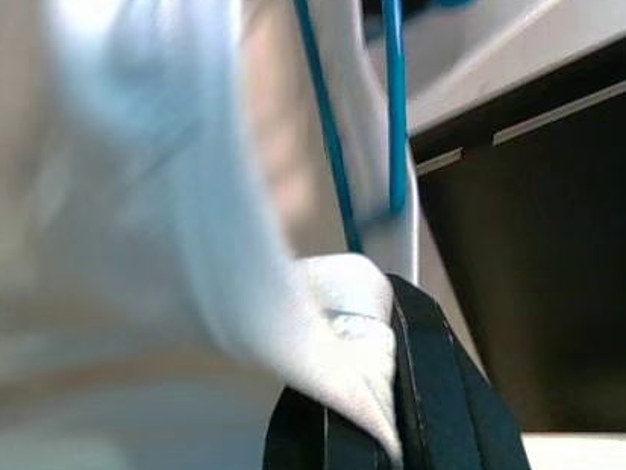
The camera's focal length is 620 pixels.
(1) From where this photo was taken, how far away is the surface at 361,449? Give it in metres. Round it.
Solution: 0.07
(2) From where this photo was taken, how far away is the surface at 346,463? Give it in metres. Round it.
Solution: 0.07
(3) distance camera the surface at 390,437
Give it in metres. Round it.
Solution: 0.07
